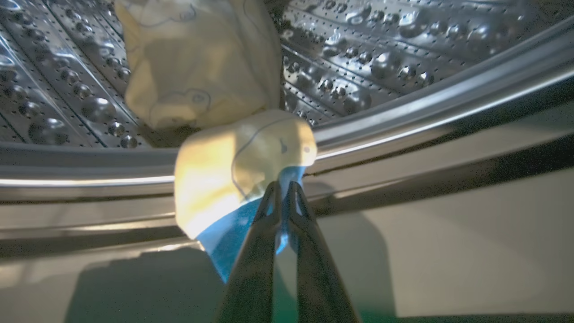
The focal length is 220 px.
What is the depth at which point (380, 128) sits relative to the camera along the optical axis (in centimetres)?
11.2

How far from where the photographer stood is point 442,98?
0.099 m

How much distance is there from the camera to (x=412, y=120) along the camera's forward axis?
104mm

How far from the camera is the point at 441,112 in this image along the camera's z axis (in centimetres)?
9.9

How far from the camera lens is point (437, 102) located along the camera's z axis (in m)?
0.100

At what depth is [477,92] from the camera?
0.296 ft
